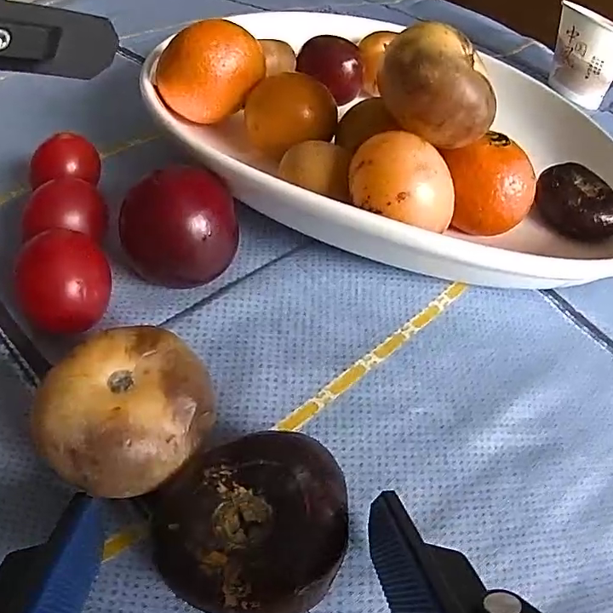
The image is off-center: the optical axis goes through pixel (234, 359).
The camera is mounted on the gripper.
Q1. Using a camera-centered coordinate system with x right, y down, z forward, where is the paper cup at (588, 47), in cm?
A1. (29.2, -26.9, 30.5)

